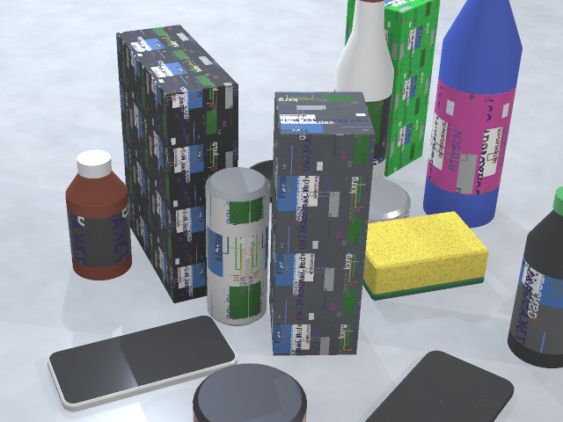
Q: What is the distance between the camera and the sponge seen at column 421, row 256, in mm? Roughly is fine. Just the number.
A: 876
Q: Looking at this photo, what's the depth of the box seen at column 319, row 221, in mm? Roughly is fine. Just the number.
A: 740
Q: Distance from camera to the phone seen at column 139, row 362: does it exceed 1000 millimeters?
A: No
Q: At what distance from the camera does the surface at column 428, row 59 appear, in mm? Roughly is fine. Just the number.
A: 1053
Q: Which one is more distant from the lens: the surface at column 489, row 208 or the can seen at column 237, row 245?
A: surface at column 489, row 208
